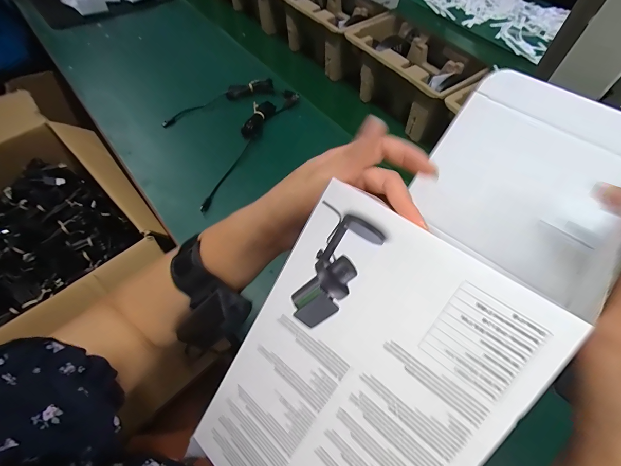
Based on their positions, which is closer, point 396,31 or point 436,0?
point 396,31

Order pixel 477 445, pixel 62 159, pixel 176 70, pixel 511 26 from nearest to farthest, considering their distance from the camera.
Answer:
pixel 477 445
pixel 62 159
pixel 511 26
pixel 176 70

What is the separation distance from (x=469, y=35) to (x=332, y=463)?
37.33 inches

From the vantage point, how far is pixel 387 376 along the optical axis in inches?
7.21

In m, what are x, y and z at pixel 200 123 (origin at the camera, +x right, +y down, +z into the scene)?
(-0.202, -0.200, 0.581)

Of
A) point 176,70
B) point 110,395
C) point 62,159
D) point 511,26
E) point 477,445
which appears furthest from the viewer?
point 176,70

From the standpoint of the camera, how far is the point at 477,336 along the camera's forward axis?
0.537ft

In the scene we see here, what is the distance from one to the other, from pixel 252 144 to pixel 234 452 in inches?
17.46

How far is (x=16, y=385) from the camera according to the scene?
188mm

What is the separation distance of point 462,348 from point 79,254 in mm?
626

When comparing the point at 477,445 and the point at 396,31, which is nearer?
the point at 477,445

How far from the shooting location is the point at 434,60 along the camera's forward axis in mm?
572

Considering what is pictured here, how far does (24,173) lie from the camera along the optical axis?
23.16 inches

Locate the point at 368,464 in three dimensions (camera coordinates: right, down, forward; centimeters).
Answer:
(3.4, 13.5, 18.6)

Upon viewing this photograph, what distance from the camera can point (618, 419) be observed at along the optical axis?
16.1cm

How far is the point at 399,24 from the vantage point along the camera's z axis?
60.3 centimetres

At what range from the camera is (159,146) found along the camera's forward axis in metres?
0.559

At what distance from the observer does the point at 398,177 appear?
0.238 metres

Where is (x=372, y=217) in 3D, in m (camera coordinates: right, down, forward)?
(0.037, -0.009, 0.186)

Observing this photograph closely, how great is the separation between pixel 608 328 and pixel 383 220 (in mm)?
123

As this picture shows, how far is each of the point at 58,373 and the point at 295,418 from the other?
0.524 ft

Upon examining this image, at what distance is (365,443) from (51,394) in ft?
0.633

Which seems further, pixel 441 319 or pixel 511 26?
pixel 511 26
